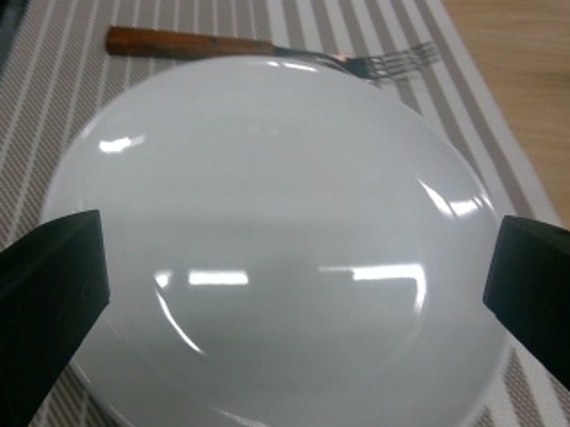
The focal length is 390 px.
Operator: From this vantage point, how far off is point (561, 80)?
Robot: 30.4 cm.
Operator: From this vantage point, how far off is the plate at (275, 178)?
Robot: 19.6 cm.
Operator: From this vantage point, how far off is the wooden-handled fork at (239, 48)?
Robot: 23.2 cm.
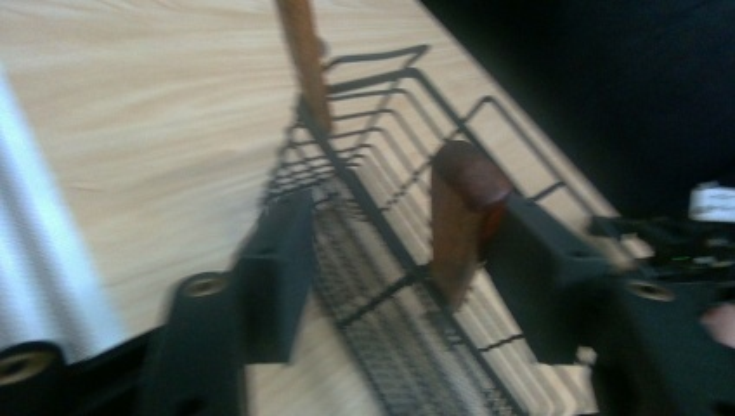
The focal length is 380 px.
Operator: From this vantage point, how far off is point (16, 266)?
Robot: 19.5 cm.
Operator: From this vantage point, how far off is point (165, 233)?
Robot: 23.6 cm.
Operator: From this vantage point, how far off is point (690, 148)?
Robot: 96.9 cm.
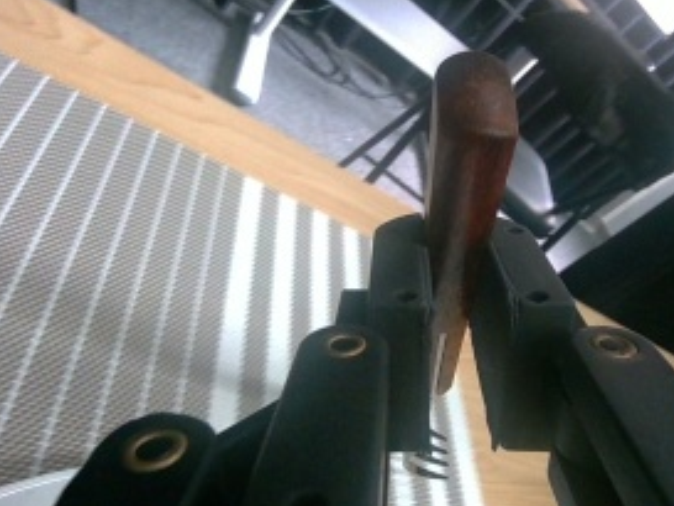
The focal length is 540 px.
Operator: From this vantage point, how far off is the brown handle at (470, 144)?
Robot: 7.4 cm.
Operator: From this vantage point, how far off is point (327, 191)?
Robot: 35.0 cm.
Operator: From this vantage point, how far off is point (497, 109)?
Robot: 7.5 cm.
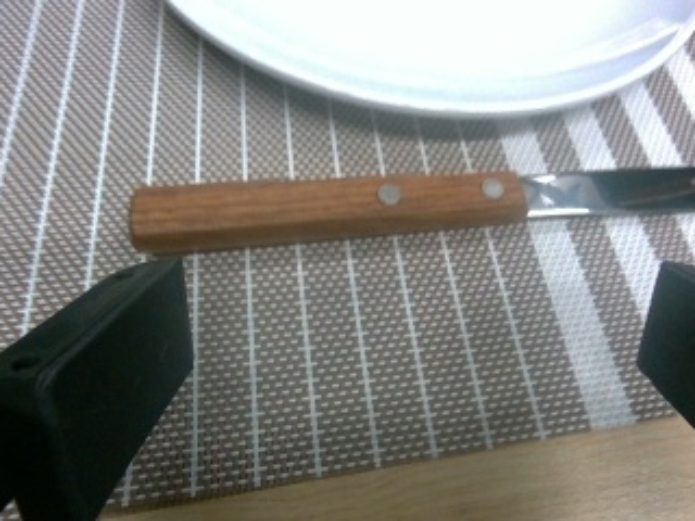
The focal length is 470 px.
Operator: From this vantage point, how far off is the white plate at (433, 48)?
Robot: 15.2 cm.
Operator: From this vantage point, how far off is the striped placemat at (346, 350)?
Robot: 11.2 cm.
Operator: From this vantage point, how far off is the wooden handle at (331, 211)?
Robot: 11.6 cm.
